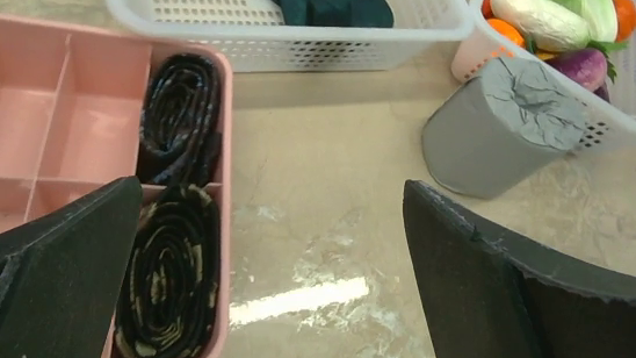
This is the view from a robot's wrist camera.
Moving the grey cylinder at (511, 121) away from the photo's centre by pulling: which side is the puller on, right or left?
right
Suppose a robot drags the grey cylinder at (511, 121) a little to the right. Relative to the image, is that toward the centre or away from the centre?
away from the centre
